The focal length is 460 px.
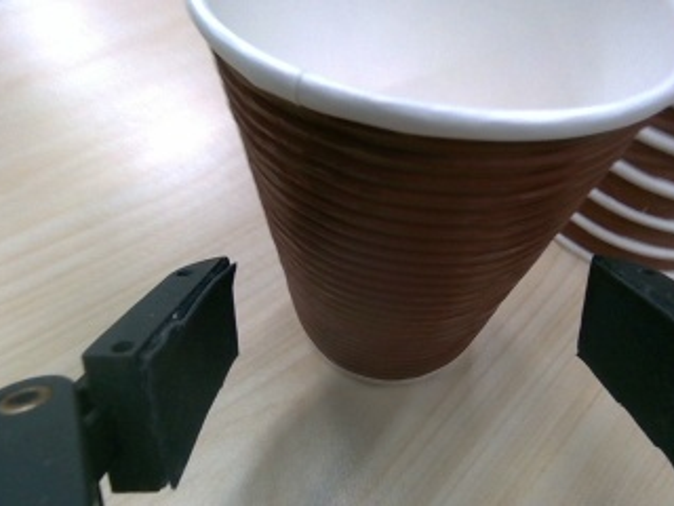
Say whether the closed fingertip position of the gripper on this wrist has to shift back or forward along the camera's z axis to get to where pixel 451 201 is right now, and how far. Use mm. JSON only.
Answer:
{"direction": "back", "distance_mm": 43}

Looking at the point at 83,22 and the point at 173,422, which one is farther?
the point at 83,22

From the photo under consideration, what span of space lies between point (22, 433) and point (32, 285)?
0.136 metres

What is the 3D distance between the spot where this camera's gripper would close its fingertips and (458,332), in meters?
0.021

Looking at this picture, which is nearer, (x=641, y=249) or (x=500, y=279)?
(x=500, y=279)

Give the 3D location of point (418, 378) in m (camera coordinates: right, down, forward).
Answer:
(0.027, 0.041, 0.149)

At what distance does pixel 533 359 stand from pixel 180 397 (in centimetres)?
12.2

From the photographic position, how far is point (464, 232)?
7.6 cm

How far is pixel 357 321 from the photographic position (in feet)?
0.370

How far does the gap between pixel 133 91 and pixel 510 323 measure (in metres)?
0.224

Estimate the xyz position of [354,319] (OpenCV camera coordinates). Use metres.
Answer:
(0.005, 0.016, 0.113)

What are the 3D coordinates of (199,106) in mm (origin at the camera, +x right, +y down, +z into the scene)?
(-72, -77, 245)

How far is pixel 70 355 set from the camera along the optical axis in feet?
0.506

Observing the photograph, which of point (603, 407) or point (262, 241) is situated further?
point (262, 241)

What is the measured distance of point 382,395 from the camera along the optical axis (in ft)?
0.476

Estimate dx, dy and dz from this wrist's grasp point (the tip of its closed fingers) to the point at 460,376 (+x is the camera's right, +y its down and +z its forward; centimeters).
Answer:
(2.4, 3.3, 3.6)

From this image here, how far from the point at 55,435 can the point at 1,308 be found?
13.8cm

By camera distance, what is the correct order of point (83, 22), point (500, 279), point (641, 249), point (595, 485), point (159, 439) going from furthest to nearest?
point (83, 22) > point (641, 249) > point (595, 485) > point (500, 279) > point (159, 439)

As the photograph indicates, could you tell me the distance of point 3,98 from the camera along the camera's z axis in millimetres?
244

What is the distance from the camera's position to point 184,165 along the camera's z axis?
0.214 meters

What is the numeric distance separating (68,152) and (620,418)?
9.80 inches

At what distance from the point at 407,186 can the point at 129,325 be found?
0.047 metres

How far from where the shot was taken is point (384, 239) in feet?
0.264

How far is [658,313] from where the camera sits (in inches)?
2.78

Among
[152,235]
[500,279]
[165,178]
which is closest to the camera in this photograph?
[500,279]

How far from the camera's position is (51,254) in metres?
0.180

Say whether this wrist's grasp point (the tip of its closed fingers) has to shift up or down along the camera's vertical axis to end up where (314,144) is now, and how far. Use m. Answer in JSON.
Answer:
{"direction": "up", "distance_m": 0.024}
